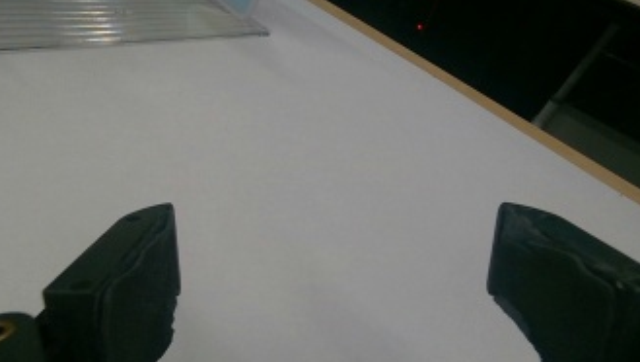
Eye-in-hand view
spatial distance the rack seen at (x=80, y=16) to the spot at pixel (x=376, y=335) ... 11.9 in
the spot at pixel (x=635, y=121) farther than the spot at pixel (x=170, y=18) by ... 43.3 in
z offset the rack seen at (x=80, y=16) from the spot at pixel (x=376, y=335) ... 5.0 in
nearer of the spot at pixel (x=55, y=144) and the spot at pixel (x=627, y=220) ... the spot at pixel (x=55, y=144)
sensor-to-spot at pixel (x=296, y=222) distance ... 8.5 in
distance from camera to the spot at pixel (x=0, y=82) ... 8.8 in
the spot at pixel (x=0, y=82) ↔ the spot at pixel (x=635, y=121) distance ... 68.1 in
